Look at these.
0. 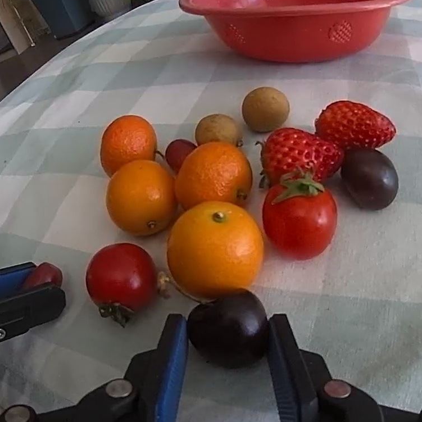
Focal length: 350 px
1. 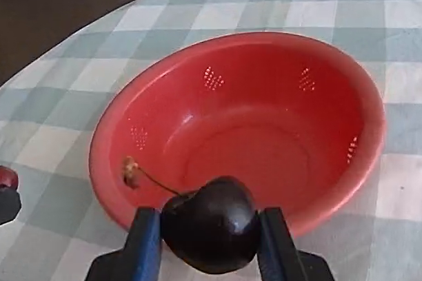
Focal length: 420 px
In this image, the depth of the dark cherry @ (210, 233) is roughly 110 millimeters.
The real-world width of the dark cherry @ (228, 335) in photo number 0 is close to 27 millimeters.
